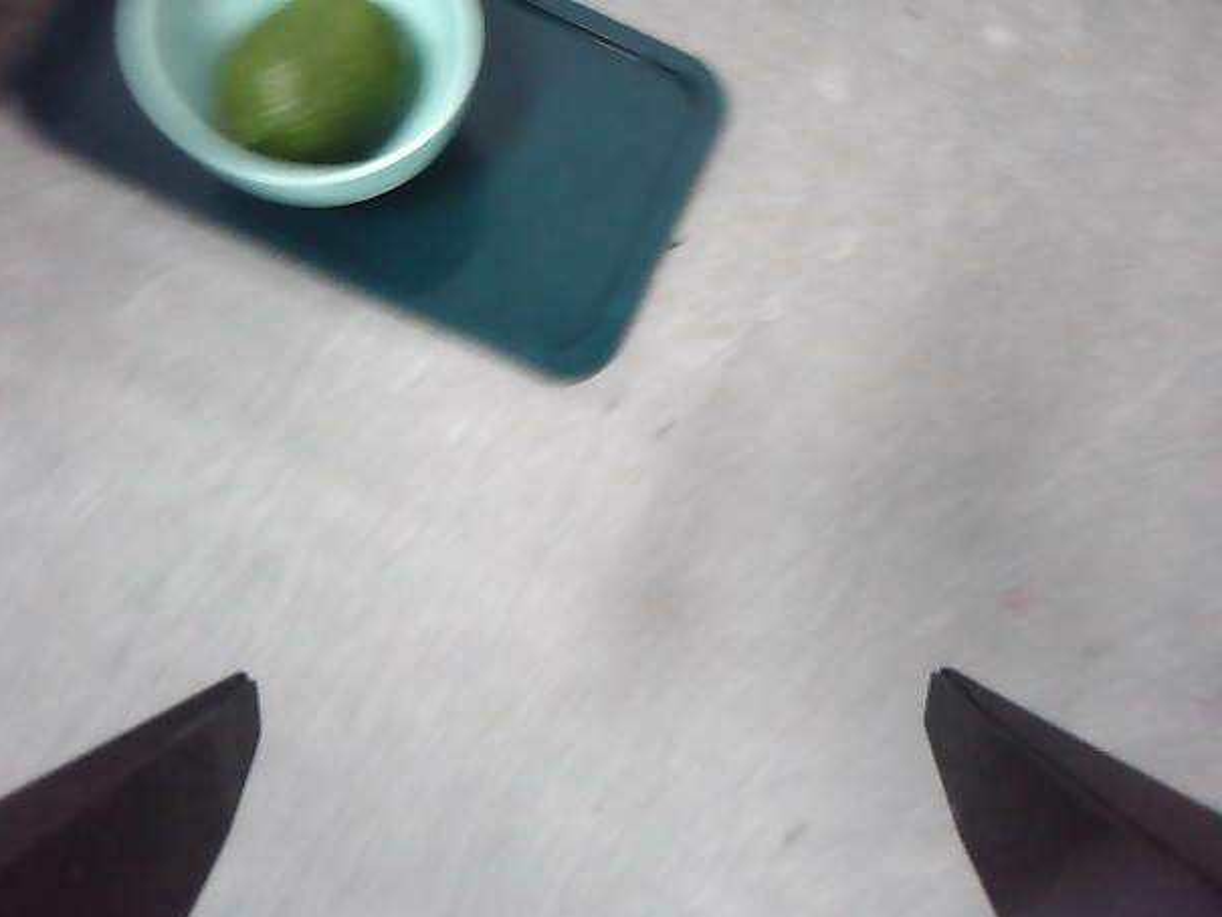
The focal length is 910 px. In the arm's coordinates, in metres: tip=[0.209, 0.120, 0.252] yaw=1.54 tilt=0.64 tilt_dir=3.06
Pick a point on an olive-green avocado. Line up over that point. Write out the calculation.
Olive-green avocado: pixel (314, 75)
Spot straight below the gripper: (566, 723)
Gap right in the picture: about -0.097 m
Gap up in the picture: about 0.227 m
Picture right, in the arm's axes = (cos(yaw), sin(yaw)) = (cos(1.54), sin(1.54)) = (0.031, 1.000)
Picture up, in the arm's axes = (-sin(yaw), cos(yaw)) = (-1.000, 0.031)
Move = gap right * picture right + gap up * picture up = -0.097 * (0.031, 1.000) + 0.227 * (-1.000, 0.031) = (-0.230, -0.090) m
Target = tip + move = (0.209, 0.120) + (-0.230, -0.090) = (-0.021, 0.030) m
Length of the move = sqrt((-0.230)^2 + (-0.090)^2) = 0.247 m
Lined up before the move (within 0.02 m)? 0.247 >= 0.02, so no
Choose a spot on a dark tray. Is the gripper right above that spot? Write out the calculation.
Dark tray: pixel (566, 200)
Spot straight below the gripper: (566, 723)
Gap right in the picture: about -0.004 m
Gap up in the picture: about 0.218 m
Picture right, in the arm's axes = (cos(yaw), sin(yaw)) = (cos(1.54), sin(1.54)) = (0.031, 1.000)
Picture up, in the arm's axes = (-sin(yaw), cos(yaw)) = (-1.000, 0.031)
Move = gap right * picture right + gap up * picture up = -0.004 * (0.031, 1.000) + 0.218 * (-1.000, 0.031) = (-0.218, 0.003) m
Target = tip + move = (0.209, 0.120) + (-0.218, 0.003) = (-0.009, 0.123) m
Length of the move = sqrt((-0.218)^2 + 0.003^2) = 0.218 m
Lined up (within 0.02 m)? 0.218 >= 0.02, so no
